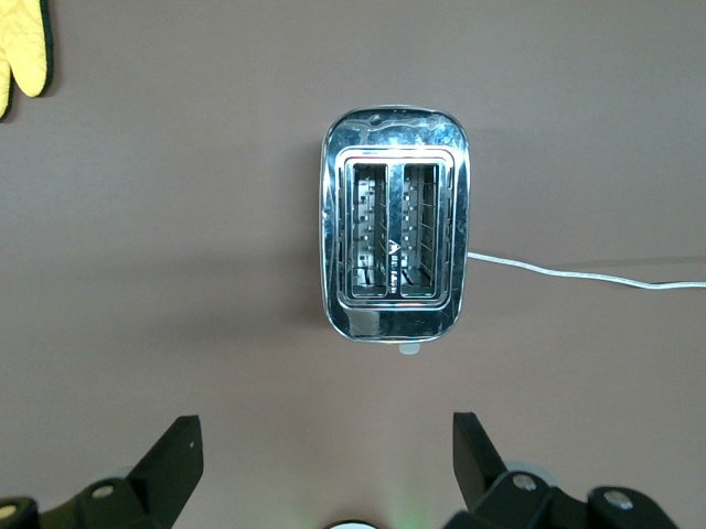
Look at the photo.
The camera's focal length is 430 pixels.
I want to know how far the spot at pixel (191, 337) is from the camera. It's 654 mm away.
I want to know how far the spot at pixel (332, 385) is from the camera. It's 672 mm away.
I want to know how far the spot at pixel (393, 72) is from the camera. It's 587 mm away.
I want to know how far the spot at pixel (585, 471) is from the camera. It's 702 mm away.
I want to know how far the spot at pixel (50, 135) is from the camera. It's 597 mm away.
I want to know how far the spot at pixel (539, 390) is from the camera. It's 676 mm away.
